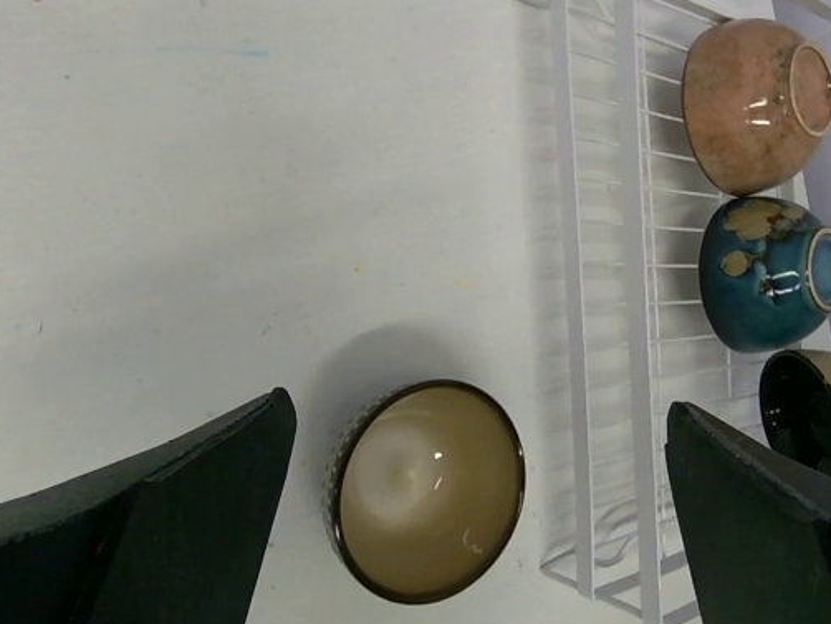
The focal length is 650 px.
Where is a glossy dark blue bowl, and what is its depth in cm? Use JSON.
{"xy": [768, 273], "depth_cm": 44.6}
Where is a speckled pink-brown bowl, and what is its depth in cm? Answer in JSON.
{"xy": [742, 108], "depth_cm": 44.2}
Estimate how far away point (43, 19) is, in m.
0.27
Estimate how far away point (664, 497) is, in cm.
50.9
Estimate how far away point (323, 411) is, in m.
0.35
